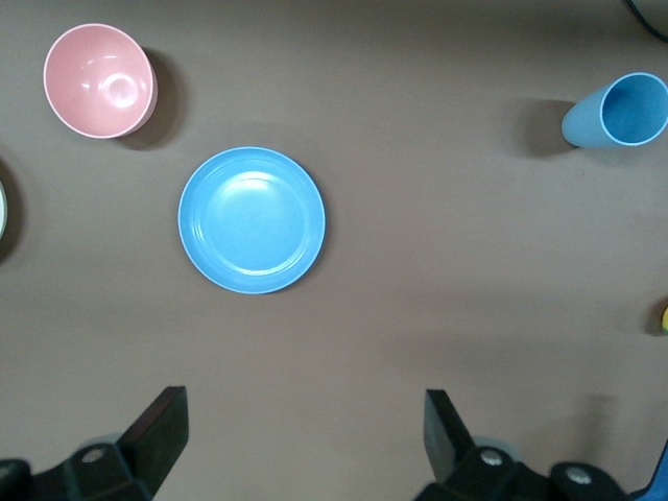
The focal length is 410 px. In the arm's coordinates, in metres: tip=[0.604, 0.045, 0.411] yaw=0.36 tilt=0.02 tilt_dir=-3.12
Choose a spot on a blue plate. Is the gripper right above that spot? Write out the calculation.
Blue plate: pixel (252, 209)
Going straight down, the gripper lands at: (332, 262)
Offset right in the picture ≈ -0.112 m
Offset up in the picture ≈ 0.077 m
Picture right, in the arm's axes = (cos(yaw), sin(yaw)) = (cos(0.36), sin(0.36)) = (0.936, 0.352)
Picture up, in the arm's axes = (-sin(yaw), cos(yaw)) = (-0.352, 0.936)
Move = offset right × picture right + offset up × picture up = -0.112 × (0.936, 0.352) + 0.077 × (-0.352, 0.936) = (-0.132, 0.033) m
New position = tip + move = (0.604, 0.045) + (-0.132, 0.033) = (0.472, 0.078) m
Length of the move = √((-0.132)² + 0.033²) = 0.136 m
Lined up (within 0.02 m)? 0.136 ≥ 0.02, so no
